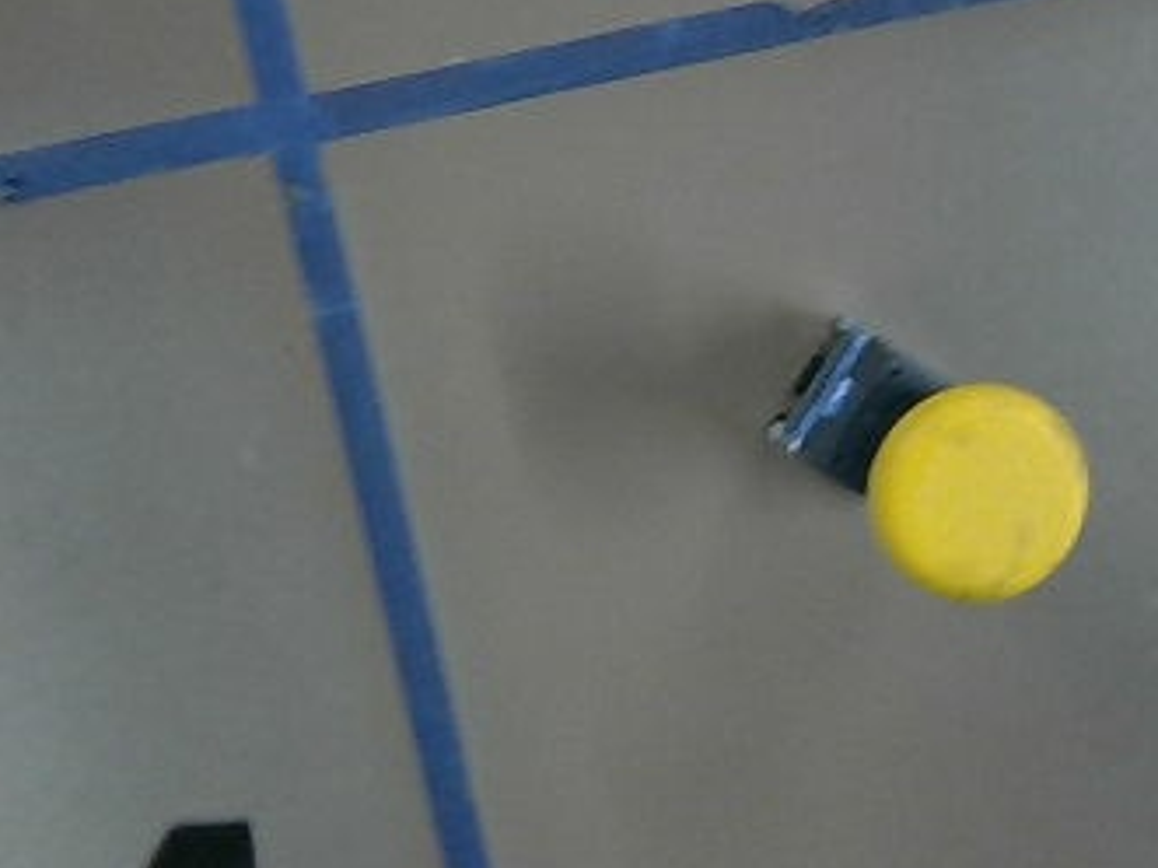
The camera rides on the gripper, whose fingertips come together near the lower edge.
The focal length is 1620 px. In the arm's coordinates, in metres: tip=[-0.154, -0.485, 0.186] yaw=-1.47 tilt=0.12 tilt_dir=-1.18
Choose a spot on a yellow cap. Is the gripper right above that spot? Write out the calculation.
Yellow cap: pixel (981, 470)
Where the gripper would land: (577, 486)
Gap right in the picture ≈ 0.063 m
Gap up in the picture ≈ 0.015 m
Picture right, in the arm's axes = (cos(yaw), sin(yaw)) = (cos(-1.47), sin(-1.47)) = (0.101, -0.995)
Picture up, in the arm's axes = (-sin(yaw), cos(yaw)) = (0.995, 0.101)
Move = gap right × picture right + gap up × picture up = 0.063 × (0.101, -0.995) + 0.015 × (0.995, 0.101) = (0.021, -0.061) m
Target = tip + move = (-0.154, -0.485) + (0.021, -0.061) = (-0.133, -0.546) m
Length of the move = √(0.021² + (-0.061)²) = 0.065 m
Lined up (within 0.02 m)? 0.065 ≥ 0.02, so no
